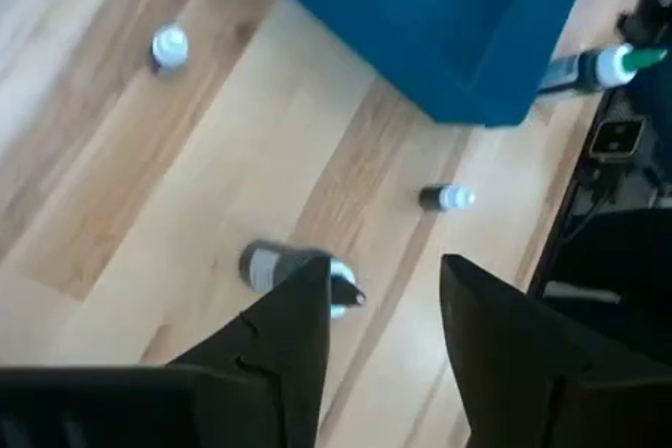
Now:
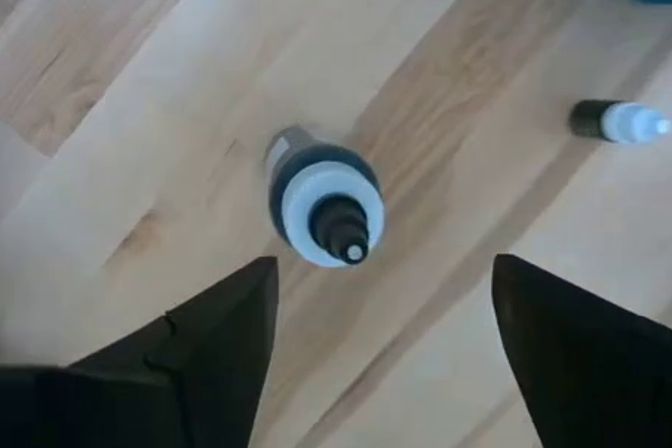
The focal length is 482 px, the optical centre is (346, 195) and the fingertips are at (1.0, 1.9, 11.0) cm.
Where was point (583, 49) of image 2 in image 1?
[415, 157]
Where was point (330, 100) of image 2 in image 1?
[274, 218]
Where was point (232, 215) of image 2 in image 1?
[219, 317]
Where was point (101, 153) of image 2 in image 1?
[120, 289]
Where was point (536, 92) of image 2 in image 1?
[396, 188]
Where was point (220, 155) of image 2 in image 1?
[206, 272]
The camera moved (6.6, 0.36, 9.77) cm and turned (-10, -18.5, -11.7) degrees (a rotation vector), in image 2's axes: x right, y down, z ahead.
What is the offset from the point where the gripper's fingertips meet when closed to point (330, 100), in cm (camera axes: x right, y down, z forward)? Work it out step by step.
In image 1: (274, 218)
Lens distortion: small
With the camera's turn undone = (274, 218) rotated by (10, 18.5, 11.7) degrees = (436, 134)
Disparity in x = 436 − 330 = 106 px
Pixels from centre = 436 − 346 = 90 px
Depth = (focal length × move right − pixels from centre × move ahead) / disparity = (482 × 6.6 − 90 × 9.77) / 106 = (3181.2 − 879.3) / 106 = 2301.9 / 106 = 21.7 cm
Right of the camera = (x − centre x) × depth / focal length = (330 − 346) × 21.7 / 482 = -0.7 cm
Down from the camera = (y − centre y) × depth / focal length = (100 − 195) × 21.7 / 482 = -4.3 cm
From the fingertips = (right, down, depth) − fingertips = (-0.7, -4.3, 21.7) − (1.0, 1.9, 11.0) = (-1.7, -6.2, 10.7) cm
Would closing now pinch that exact spot? no
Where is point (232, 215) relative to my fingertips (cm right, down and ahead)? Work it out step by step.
In image 1: (219, 317)
Lens distortion: small
With the camera's turn undone = (219, 317) rotated by (10, 18.5, 11.7) degrees = (366, 217)
Disparity in x = 366 − 232 = 134 px
Pixels from centre = 366 − 346 = 20 px
Depth = (focal length × move right − pixels from centre × move ahead) / disparity = (482 × 6.6 − 20 × 9.77) / 134 = (3181.2 − 195.4) / 134 = 2985.8 / 134 = 22.3 cm
Right of the camera = (x − centre x) × depth / focal length = (232 − 346) × 22.3 / 482 = -5.3 cm
Down from the camera = (y − centre y) × depth / focal length = (215 − 195) × 22.3 / 482 = 0.9 cm
From the fingertips = (right, down, depth) − fingertips = (-5.3, 0.9, 22.3) − (1.0, 1.9, 11.0) = (-6.3, -1.0, 11.3) cm
Would closing now pinch that exact spot? no
